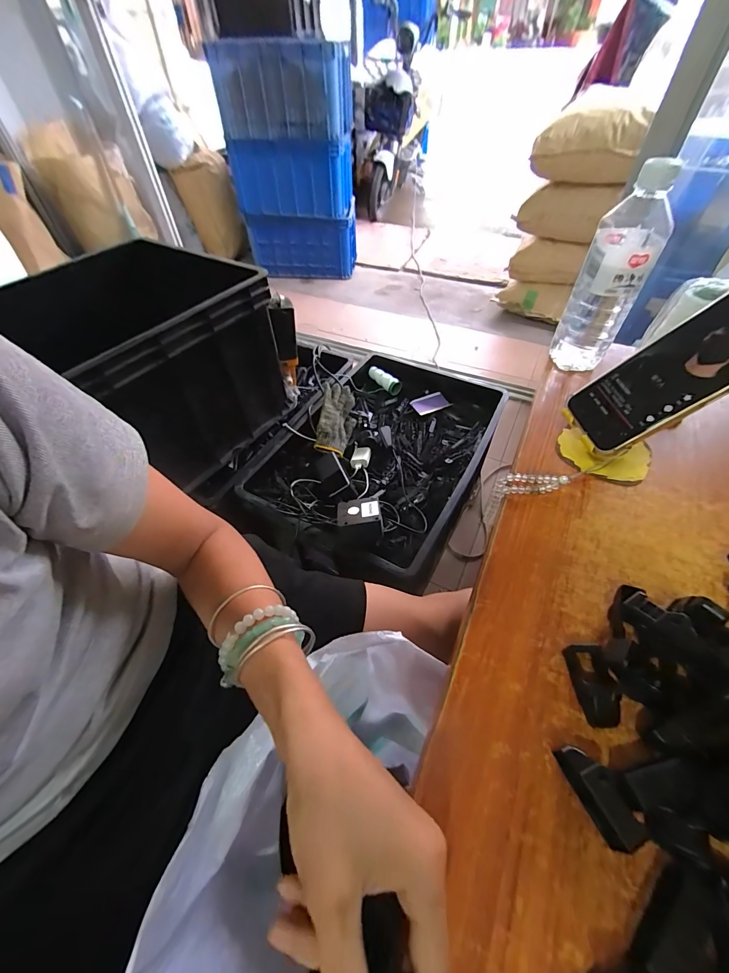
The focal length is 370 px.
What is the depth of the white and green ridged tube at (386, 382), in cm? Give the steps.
Edge pixels: (368, 370), (400, 390)
Actual size ≈ 10.7 cm
Apparent size = √((400 − 368)² + (390 − 370)²) = 38 px
Depth = focal length × actual size ÷ apparent size = 370 × 10.7 ÷ 38 = 104.2 cm
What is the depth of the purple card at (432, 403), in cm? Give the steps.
Edge pixels: (413, 410), (445, 398)
Actual size ≈ 9.1 cm
Apparent size = √((445 − 413)² + (410 − 398)²) = 34 px
Depth = focal length × actual size ÷ apparent size = 370 × 9.1 ÷ 34 = 99.0 cm
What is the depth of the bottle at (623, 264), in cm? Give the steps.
Edge pixels: (675, 158), (559, 370)
Actual size ≈ 28.4 cm
Apparent size = √((675 − 559)² + (370 − 158)²) = 242 px
Depth = focal length × actual size ÷ apparent size = 370 × 28.4 ÷ 242 = 43.4 cm
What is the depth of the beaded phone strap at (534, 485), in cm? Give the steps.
Edge pixels: (496, 485), (571, 481)
Actual size ≈ 7.6 cm
Apparent size = √((571 − 496)² + (485 − 481)²) = 75 px
Depth = focal length × actual size ÷ apparent size = 370 × 7.6 ÷ 75 = 37.5 cm
